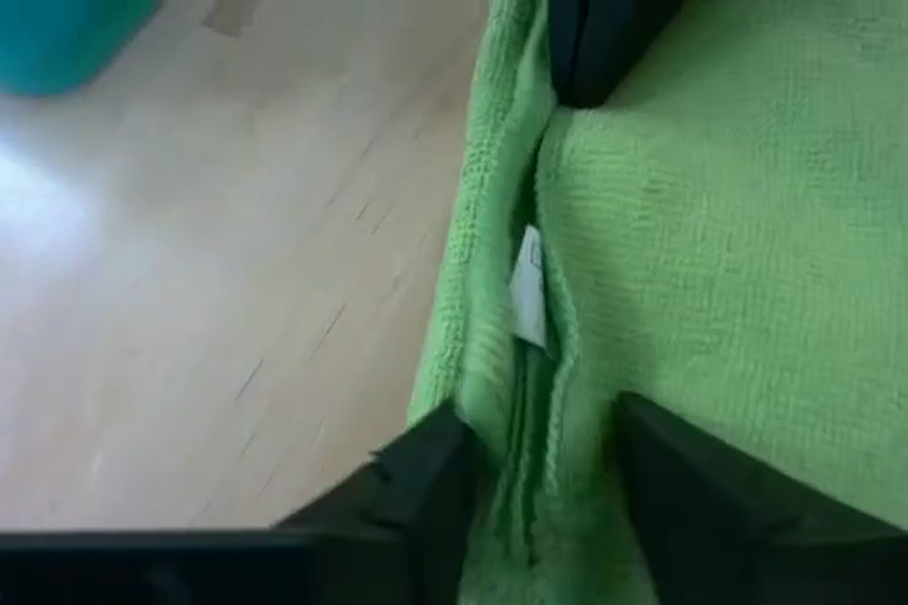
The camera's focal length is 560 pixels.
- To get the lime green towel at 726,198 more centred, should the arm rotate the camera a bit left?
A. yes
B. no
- B
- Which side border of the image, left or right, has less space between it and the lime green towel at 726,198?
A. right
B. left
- A
